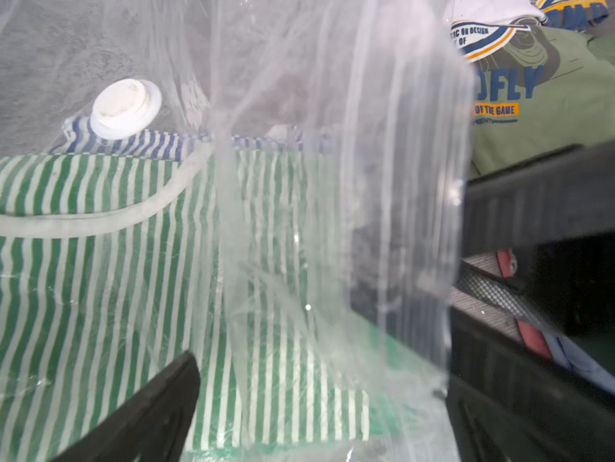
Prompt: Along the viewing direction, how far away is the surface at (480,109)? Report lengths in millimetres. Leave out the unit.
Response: 260

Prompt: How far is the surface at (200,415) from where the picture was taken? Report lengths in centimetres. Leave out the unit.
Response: 18.0

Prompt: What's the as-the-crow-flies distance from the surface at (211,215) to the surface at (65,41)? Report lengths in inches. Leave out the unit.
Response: 9.2

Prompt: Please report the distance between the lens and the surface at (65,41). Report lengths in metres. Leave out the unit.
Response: 0.252

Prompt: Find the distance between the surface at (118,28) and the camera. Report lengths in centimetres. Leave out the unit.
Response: 25.9

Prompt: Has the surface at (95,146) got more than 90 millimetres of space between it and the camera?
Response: Yes.

